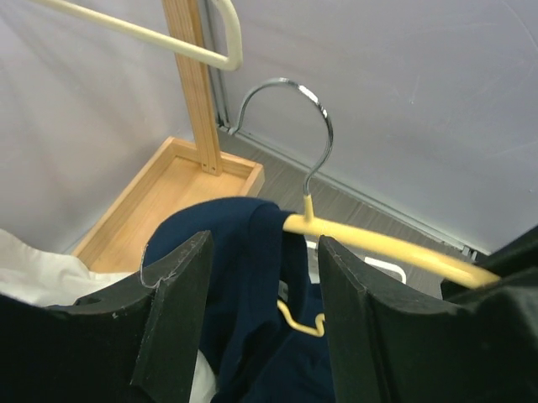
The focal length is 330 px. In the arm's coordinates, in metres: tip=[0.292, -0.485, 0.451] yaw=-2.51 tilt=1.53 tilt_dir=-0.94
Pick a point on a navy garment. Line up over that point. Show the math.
Navy garment: at (256, 356)
Spot straight below the gripper: (273, 322)
Error right in the picture ≈ -0.015 m
Error up in the picture ≈ -0.014 m
Picture right, in the arm's axes = (cos(yaw), sin(yaw)) = (cos(-2.51), sin(-2.51)) = (-0.807, -0.590)
Picture up, in the arm's axes = (-sin(yaw), cos(yaw)) = (0.590, -0.807)
Move = error right × picture right + error up × picture up = -0.015 × (-0.807, -0.590) + (-0.014) × (0.590, -0.807) = (0.004, 0.020) m
Goal = tip + move = (0.292, -0.485) + (0.004, 0.020) = (0.296, -0.465) m
Distance to move = √(0.004² + 0.020²) = 0.02040 m
Lined up before the move (within 0.02 m)? 0.02040 ≥ 0.02, so no
